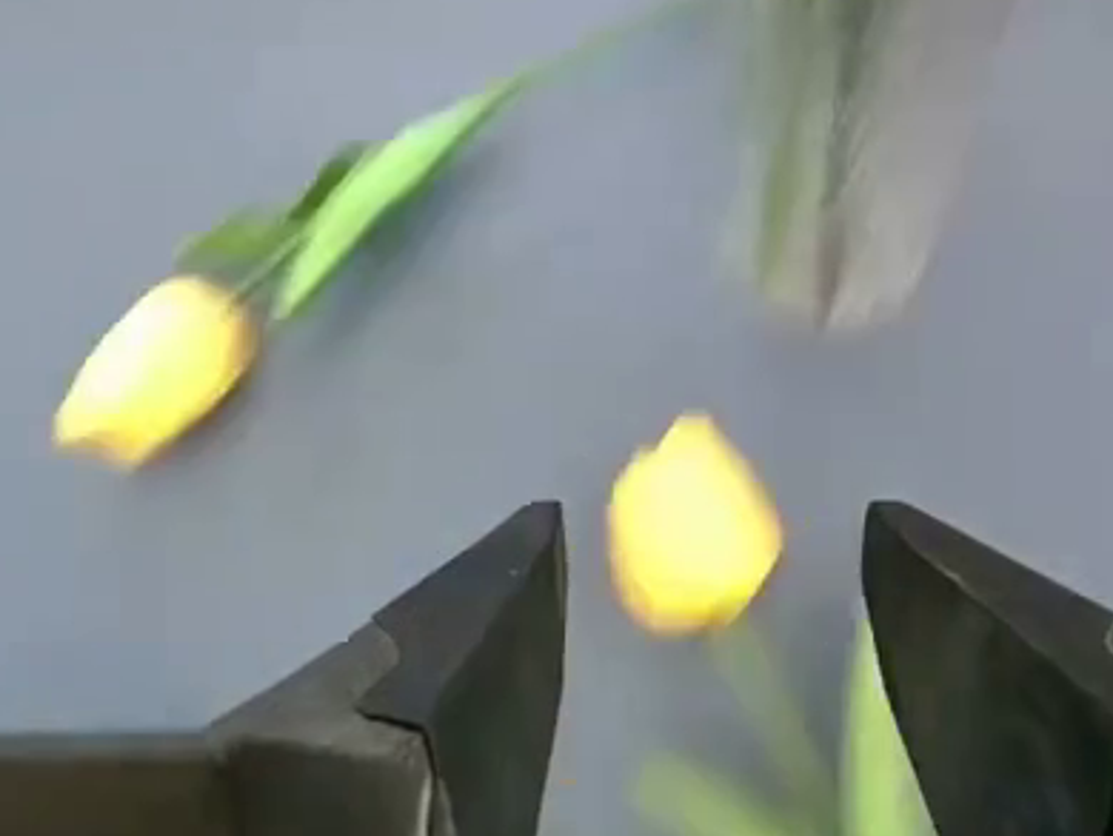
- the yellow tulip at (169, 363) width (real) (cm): 3.2
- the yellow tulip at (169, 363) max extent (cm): 5.6
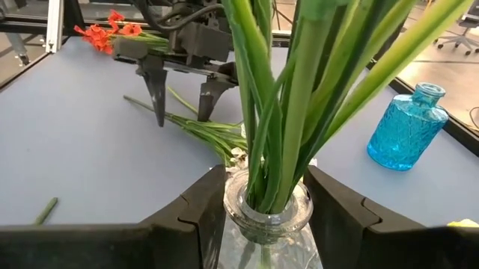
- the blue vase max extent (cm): 11.9
